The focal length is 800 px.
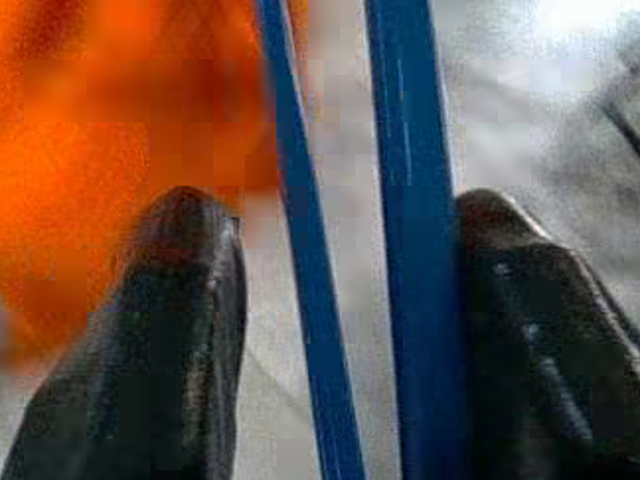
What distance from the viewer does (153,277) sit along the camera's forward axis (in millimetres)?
73

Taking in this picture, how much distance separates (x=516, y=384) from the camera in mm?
66

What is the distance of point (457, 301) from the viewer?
0.076 m

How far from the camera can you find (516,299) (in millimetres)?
71

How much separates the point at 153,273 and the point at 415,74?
1.26 inches

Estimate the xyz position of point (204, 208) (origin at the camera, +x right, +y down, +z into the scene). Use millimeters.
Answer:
(-13, -4, 88)

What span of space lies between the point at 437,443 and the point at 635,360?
0.019 metres

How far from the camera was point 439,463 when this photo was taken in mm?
75

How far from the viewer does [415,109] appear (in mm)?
79

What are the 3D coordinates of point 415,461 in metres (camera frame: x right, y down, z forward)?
(0.009, 0.020, 0.075)

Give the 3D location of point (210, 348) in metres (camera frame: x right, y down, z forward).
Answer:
(-0.009, 0.009, 0.066)

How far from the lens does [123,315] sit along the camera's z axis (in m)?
0.068

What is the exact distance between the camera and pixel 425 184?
7.9 cm

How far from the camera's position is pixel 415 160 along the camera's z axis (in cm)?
7.9
